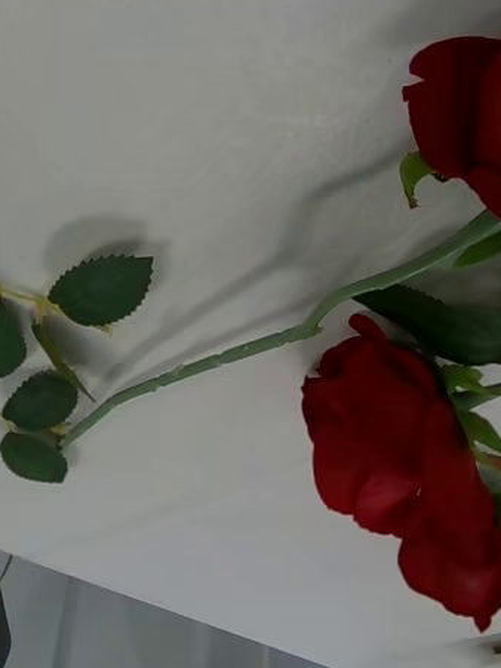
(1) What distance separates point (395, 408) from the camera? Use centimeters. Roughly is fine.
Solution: 21cm
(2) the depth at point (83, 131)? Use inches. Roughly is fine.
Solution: 7in
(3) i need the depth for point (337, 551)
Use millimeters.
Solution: 437mm
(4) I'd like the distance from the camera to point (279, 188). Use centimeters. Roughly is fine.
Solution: 19cm
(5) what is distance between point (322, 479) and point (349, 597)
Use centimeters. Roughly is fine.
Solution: 36cm
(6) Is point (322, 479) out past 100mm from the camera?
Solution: yep
